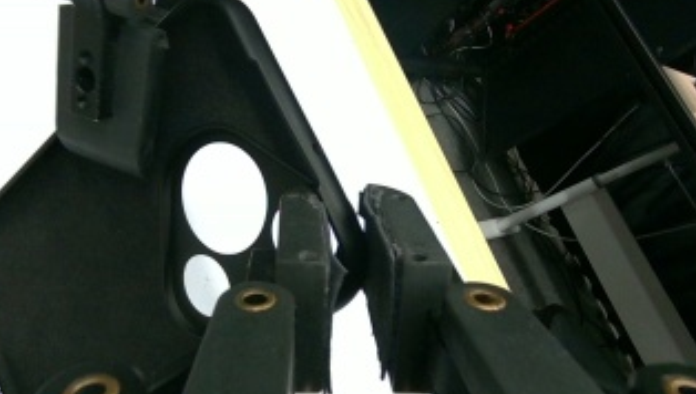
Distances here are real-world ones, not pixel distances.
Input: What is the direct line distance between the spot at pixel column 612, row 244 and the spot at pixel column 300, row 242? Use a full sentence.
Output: The distance from the spot at pixel column 612, row 244 to the spot at pixel column 300, row 242 is 67.3 in.
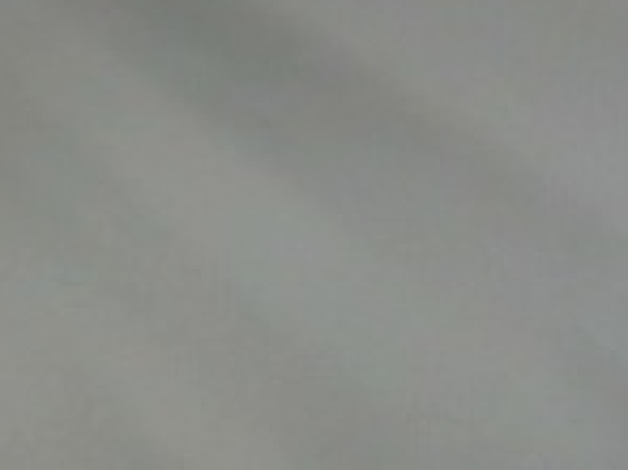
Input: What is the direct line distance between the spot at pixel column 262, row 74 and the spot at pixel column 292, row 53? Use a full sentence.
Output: The distance from the spot at pixel column 262, row 74 to the spot at pixel column 292, row 53 is 0.5 in.
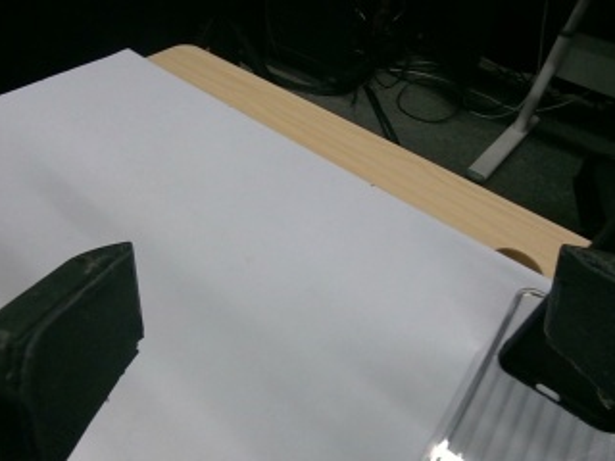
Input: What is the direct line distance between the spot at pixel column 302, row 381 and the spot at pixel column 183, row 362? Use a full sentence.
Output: The distance from the spot at pixel column 302, row 381 to the spot at pixel column 183, row 362 is 3.2 in.
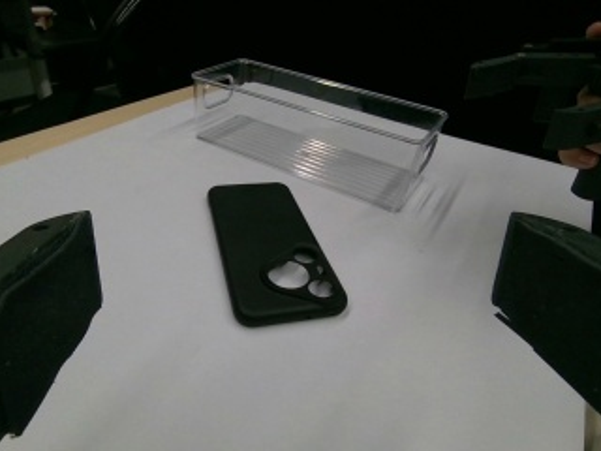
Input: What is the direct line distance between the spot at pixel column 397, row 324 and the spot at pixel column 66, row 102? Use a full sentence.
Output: The distance from the spot at pixel column 397, row 324 to the spot at pixel column 66, row 102 is 46.1 in.
